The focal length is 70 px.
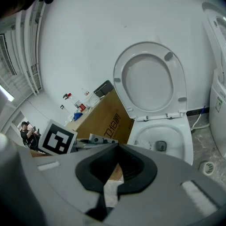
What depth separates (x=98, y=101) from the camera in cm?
55.6

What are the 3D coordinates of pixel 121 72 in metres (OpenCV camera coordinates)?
(0.040, -0.203, 0.297)

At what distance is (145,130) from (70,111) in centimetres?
255.9

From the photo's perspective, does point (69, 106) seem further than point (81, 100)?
Yes

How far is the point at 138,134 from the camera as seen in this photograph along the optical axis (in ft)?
1.362

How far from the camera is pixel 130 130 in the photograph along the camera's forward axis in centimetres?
75.8

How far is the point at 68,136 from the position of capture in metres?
0.120

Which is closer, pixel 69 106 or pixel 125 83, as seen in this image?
pixel 125 83

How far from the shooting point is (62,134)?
0.115 m

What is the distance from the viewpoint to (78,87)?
101.3 centimetres

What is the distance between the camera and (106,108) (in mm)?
554

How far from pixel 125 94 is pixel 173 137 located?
1.309ft

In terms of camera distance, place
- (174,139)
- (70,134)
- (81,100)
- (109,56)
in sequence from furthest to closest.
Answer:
(81,100) → (109,56) → (174,139) → (70,134)

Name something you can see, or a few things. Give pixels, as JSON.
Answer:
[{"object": "bowl", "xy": [184, 143]}]

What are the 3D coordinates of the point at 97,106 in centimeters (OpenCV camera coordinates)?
(-11.7, -4.7, 49.2)

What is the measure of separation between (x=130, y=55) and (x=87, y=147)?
0.373m

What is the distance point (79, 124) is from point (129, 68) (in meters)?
0.422

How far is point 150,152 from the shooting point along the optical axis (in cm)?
7.0
